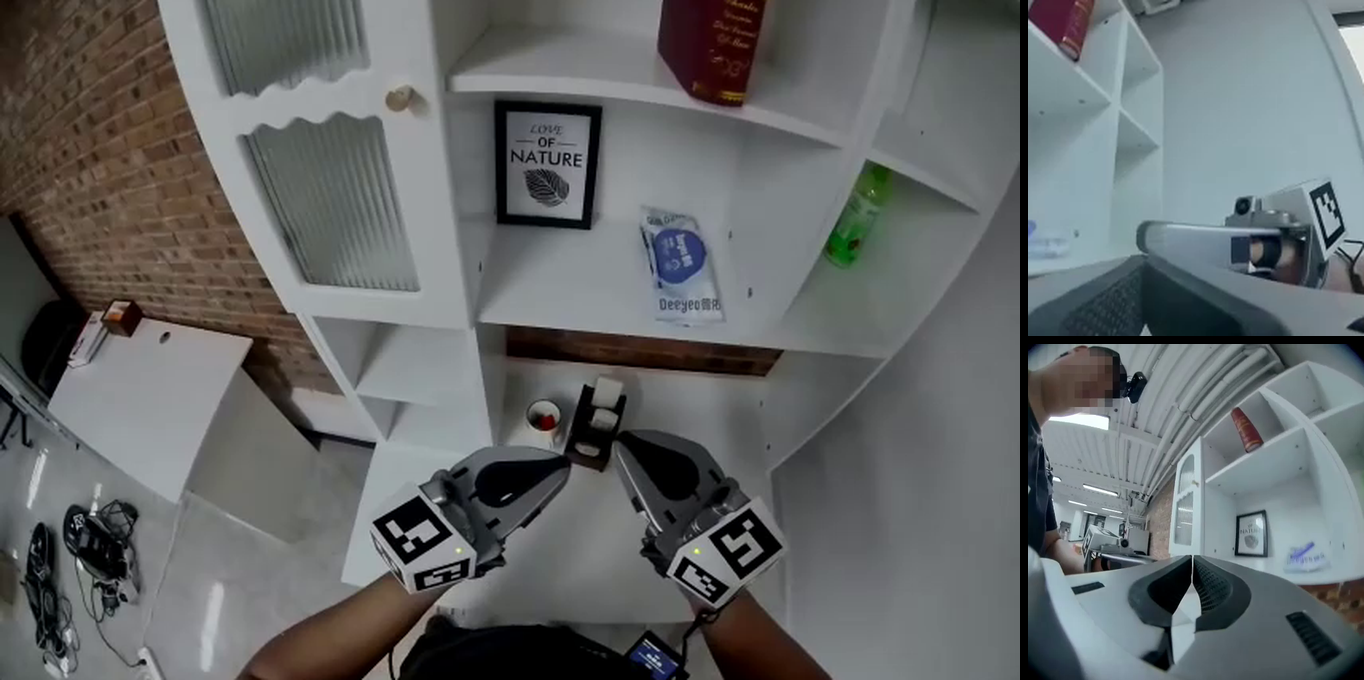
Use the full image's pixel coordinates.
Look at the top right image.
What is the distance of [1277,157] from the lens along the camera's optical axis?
98.8 centimetres

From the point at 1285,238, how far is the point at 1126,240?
59.0cm

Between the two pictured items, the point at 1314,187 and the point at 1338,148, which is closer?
the point at 1314,187

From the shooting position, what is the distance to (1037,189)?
449mm

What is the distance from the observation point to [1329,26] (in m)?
1.053

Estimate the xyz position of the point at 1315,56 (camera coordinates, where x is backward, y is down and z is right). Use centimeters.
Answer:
(-104.9, -53.4, 61.6)

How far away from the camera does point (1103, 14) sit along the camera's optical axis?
54.0 cm

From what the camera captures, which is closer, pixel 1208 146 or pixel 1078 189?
pixel 1078 189

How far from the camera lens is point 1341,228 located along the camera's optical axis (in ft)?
0.693

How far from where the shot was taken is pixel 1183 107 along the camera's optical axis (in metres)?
1.151

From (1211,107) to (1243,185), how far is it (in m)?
0.404

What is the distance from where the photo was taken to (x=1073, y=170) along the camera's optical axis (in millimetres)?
445

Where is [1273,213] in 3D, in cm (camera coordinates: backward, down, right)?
(-21.0, 4.1, 6.9)

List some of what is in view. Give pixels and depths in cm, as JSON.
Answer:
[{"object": "book", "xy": [1067, 11], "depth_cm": 31.8}]

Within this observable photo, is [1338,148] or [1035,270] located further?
[1338,148]

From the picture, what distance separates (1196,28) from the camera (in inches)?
49.97

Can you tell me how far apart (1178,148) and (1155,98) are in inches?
13.94

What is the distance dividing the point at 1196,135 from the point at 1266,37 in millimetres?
664
